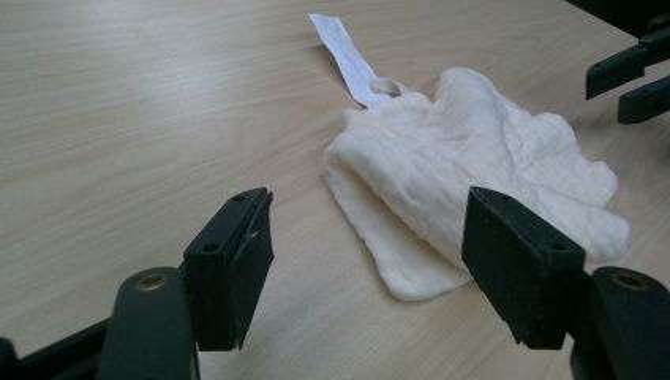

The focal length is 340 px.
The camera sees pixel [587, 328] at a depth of 0.062 metres.
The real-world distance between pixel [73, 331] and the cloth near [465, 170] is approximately 0.171 metres.
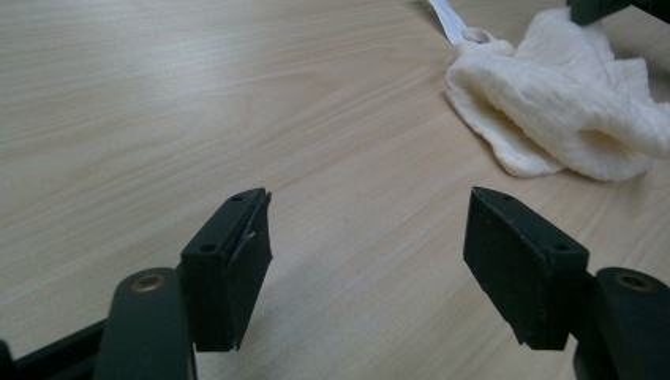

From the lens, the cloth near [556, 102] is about 0.200 metres away.
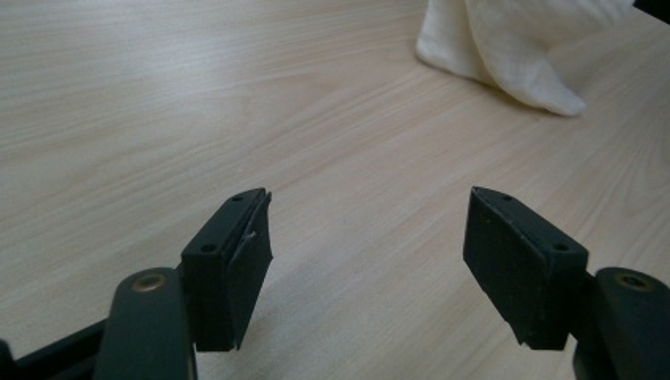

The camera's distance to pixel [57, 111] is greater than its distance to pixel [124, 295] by 0.097 metres.
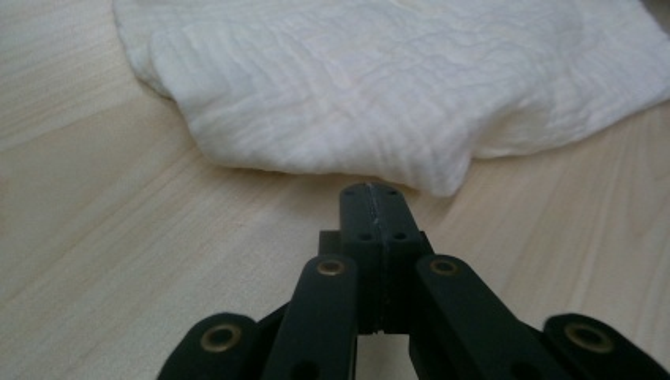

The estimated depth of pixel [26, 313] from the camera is 0.093 metres.
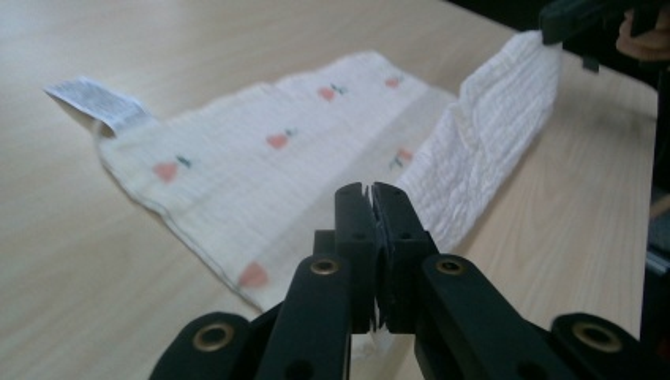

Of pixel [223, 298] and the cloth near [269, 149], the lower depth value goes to pixel [223, 298].
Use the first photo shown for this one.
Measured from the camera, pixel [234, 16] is 0.274 metres away.
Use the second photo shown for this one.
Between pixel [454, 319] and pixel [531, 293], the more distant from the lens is pixel [454, 319].
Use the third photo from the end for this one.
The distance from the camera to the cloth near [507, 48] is 0.232 metres.
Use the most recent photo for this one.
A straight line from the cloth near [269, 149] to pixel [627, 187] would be 0.316 metres long.
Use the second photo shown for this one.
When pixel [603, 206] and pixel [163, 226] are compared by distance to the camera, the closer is pixel [163, 226].
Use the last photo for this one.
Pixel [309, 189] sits 0.237 metres from the camera.
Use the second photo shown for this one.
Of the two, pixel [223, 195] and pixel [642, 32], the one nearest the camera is pixel [223, 195].
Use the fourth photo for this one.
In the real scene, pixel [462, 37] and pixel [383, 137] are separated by 0.091 metres, point to point.
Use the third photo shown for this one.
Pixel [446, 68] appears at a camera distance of 0.260 metres.
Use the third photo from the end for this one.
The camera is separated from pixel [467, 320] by 0.144 metres.
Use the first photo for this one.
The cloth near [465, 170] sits 0.162 metres from the camera.
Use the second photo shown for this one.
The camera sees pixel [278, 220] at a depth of 0.152 metres.
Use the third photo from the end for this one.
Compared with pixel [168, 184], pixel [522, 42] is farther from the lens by 0.076 metres.
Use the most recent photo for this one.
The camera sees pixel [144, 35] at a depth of 0.334 metres.
